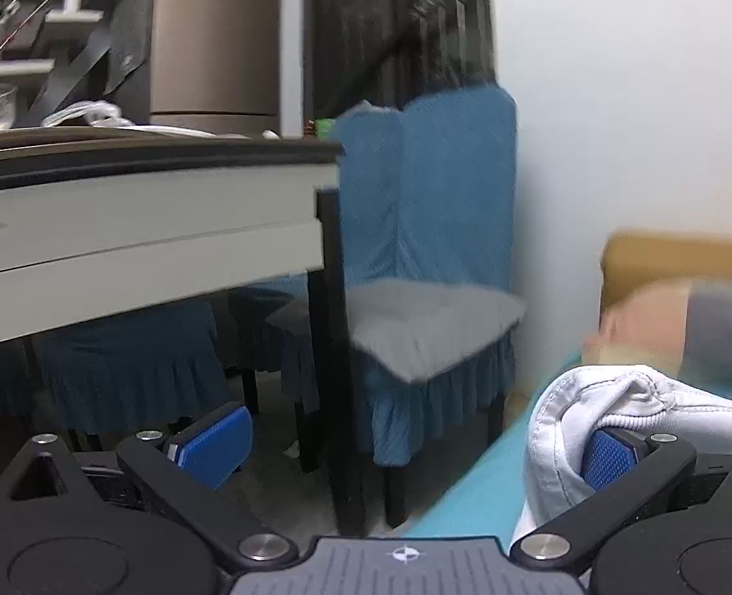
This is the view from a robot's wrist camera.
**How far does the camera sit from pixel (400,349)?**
It's roughly 821 mm from the lens.

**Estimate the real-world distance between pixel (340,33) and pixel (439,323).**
Close to 1260 mm.

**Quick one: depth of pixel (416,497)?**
1023 mm or so.

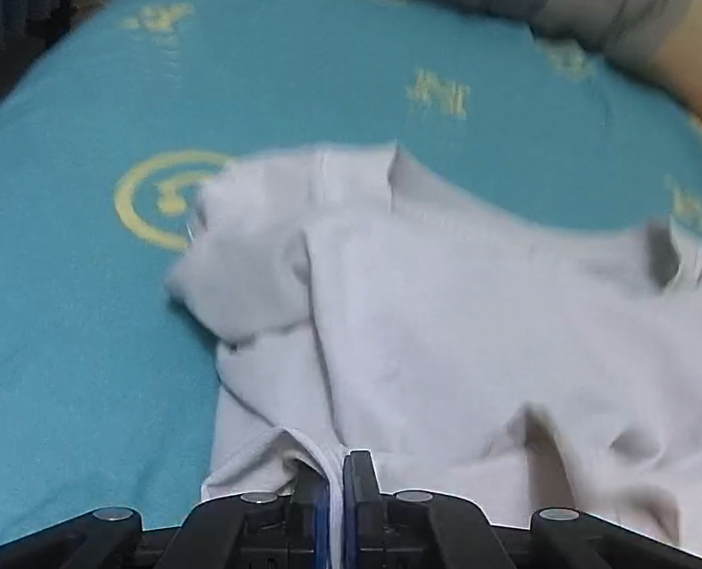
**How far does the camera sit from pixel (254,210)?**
It's roughly 243 mm from the lens.

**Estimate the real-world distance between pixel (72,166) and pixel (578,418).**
Close to 240 mm.

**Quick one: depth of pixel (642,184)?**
434 mm or so.

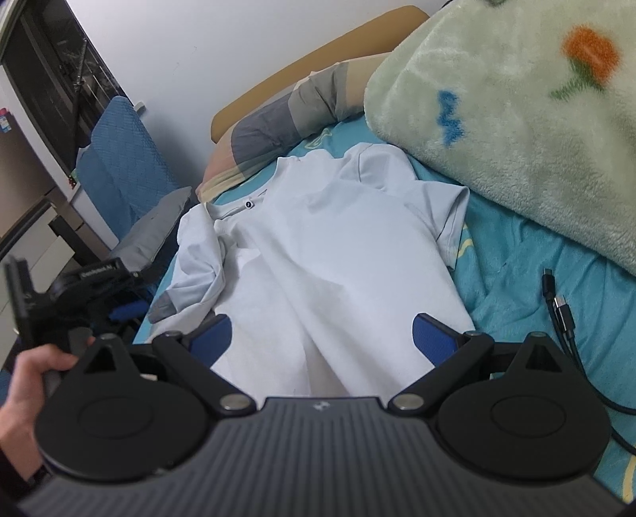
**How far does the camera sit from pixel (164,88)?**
It's roughly 903 mm from the lens.

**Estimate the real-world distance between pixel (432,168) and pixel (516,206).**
Close to 123 mm.

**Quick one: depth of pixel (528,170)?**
162 mm or so.

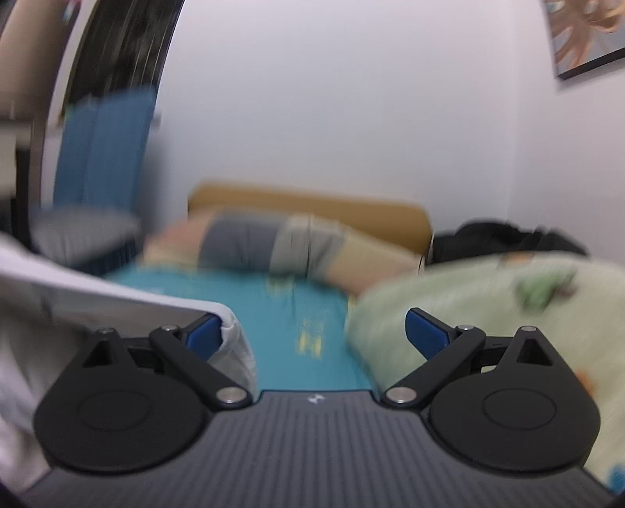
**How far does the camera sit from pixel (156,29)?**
It's roughly 955 mm from the lens.

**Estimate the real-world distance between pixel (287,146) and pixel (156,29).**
Close to 1010 mm.

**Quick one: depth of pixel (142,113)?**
840 mm or so.

